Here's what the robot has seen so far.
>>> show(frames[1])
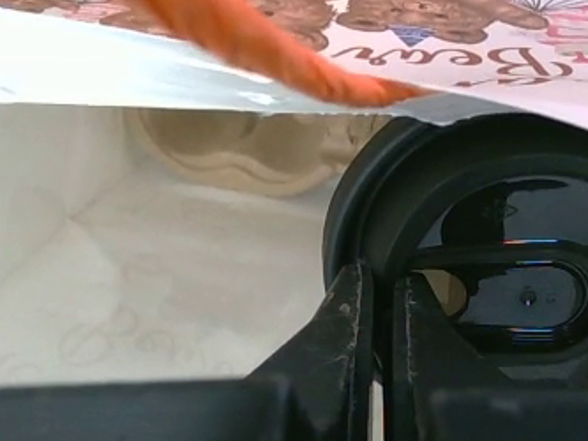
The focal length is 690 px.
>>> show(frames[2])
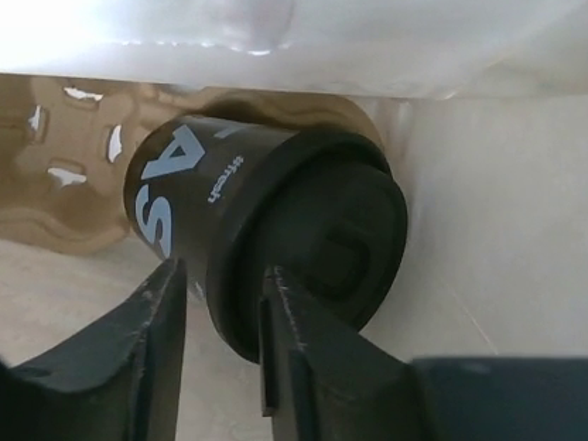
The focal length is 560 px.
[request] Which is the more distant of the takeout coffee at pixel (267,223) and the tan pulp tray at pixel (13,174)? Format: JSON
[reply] {"estimate": "tan pulp tray"}
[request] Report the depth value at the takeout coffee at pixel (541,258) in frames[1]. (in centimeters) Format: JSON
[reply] {"estimate_cm": 13.4}
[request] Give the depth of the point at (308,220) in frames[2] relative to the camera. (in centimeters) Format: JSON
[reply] {"estimate_cm": 12.0}
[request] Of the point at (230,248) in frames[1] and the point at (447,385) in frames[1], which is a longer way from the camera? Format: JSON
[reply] {"estimate": "point at (230,248) in frames[1]"}
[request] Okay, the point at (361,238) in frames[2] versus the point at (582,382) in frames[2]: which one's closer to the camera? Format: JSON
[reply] {"estimate": "point at (582,382) in frames[2]"}
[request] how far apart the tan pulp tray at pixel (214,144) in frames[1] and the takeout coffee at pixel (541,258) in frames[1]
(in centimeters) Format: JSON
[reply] {"estimate_cm": 21.6}
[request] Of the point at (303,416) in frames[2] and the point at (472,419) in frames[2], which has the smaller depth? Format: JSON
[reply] {"estimate": "point at (472,419) in frames[2]"}
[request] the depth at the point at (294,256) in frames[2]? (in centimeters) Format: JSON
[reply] {"estimate_cm": 11.9}
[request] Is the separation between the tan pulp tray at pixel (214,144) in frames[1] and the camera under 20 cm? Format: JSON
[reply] {"estimate": false}
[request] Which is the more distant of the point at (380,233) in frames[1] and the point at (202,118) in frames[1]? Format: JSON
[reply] {"estimate": "point at (202,118) in frames[1]"}
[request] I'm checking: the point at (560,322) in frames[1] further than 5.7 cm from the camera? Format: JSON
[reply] {"estimate": true}
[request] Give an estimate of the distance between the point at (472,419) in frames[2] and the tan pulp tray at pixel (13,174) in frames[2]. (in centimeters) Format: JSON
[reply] {"estimate_cm": 20.1}
